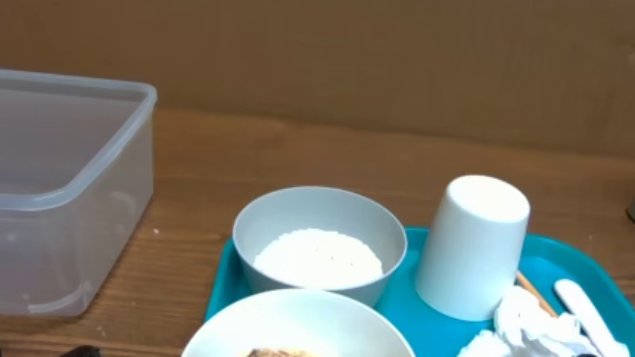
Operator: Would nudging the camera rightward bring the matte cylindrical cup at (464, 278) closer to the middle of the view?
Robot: yes
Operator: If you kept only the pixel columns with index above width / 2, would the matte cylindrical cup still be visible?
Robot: yes
